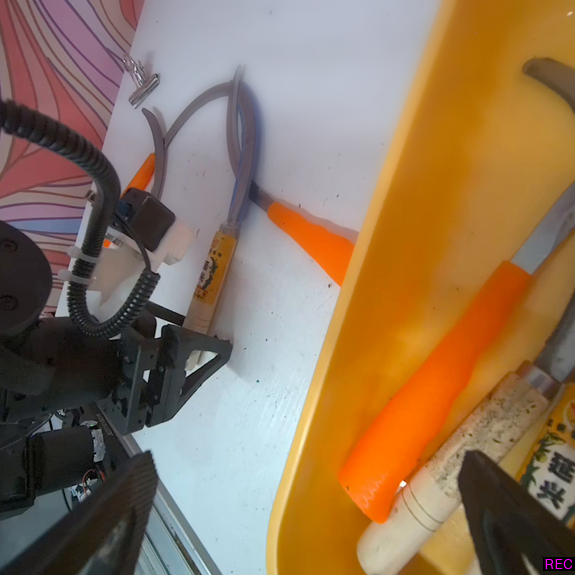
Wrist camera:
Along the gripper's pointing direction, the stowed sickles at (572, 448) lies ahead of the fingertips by 29 mm.
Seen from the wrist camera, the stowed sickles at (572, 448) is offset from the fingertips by 107 mm to the right.
